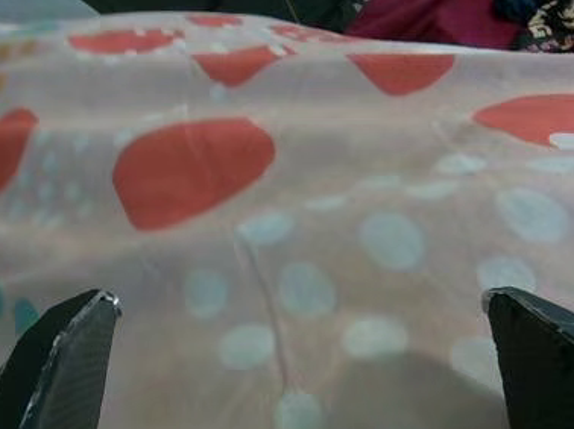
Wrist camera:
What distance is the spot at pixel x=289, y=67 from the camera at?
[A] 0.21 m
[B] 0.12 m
A
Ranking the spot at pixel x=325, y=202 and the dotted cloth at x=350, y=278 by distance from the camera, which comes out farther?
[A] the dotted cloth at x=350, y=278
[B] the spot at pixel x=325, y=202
B
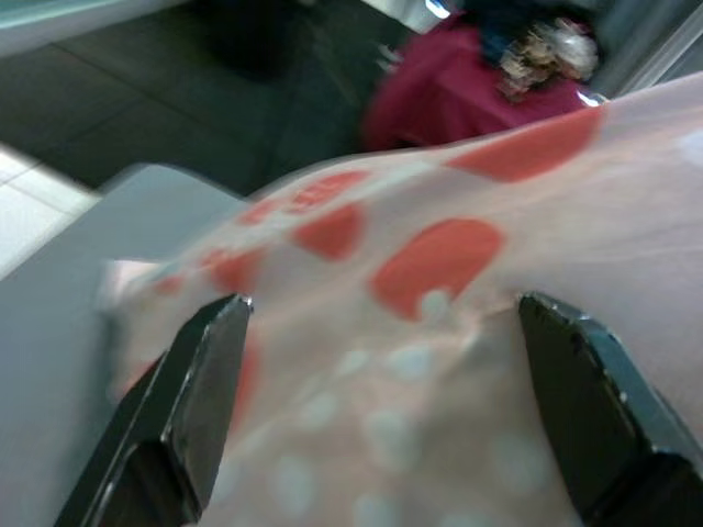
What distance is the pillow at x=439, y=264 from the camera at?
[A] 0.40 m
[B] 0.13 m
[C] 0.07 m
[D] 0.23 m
B
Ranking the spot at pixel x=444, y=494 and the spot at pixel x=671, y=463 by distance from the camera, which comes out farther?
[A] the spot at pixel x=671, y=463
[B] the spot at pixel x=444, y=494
B
